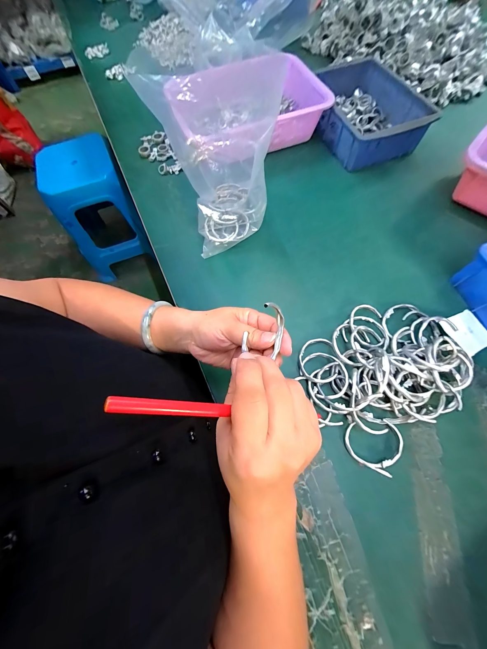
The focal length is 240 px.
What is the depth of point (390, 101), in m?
0.479
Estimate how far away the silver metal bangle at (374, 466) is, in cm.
30.1
